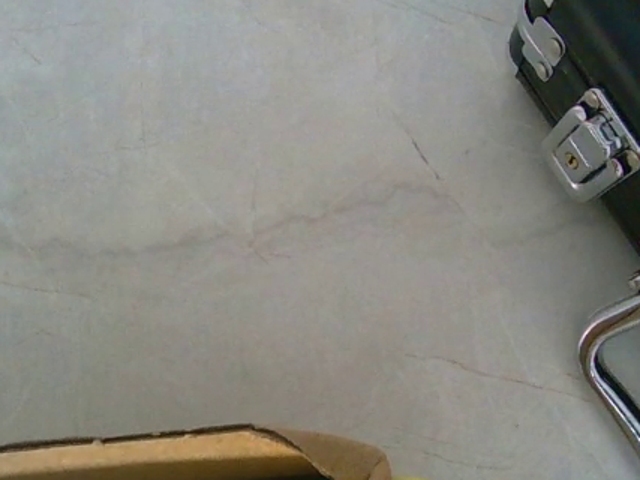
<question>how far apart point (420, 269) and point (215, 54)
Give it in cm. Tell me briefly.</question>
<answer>Looks like 11.0 centimeters.</answer>
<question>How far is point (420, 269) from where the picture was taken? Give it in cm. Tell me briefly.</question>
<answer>Approximately 20.5 centimeters.</answer>
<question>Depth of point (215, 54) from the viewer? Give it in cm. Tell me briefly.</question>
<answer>Roughly 22.7 centimeters.</answer>
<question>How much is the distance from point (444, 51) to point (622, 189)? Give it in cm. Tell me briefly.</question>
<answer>approx 8.5 centimeters</answer>
